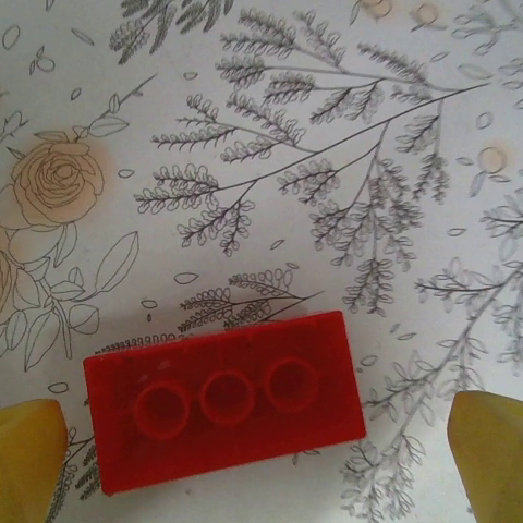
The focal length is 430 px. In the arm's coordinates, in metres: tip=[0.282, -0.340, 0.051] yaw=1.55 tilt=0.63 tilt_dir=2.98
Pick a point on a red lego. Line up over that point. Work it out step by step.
Red lego: at (194, 405)
Spot straight below the gripper: (252, 410)
Offset right in the image ≈ -0.014 m
Offset up in the image ≈ 0.002 m
Image right, in the arm's axes = (cos(yaw), sin(yaw)) = (cos(1.55), sin(1.55)) = (0.021, 1.000)
Image up, in the arm's axes = (-sin(yaw), cos(yaw)) = (-1.000, 0.021)
Move = offset right · image right + offset up · image up = -0.014 · (0.021, 1.000) + 0.002 · (-1.000, 0.021) = (-0.002, -0.014) m
New position = tip + move = (0.282, -0.340) + (-0.002, -0.014) = (0.280, -0.354) m
Distance to move = √((-0.002)² + (-0.014)²) = 0.014 m
Lined up before moving (within 0.02 m)? 0.014 < 0.02, so yes
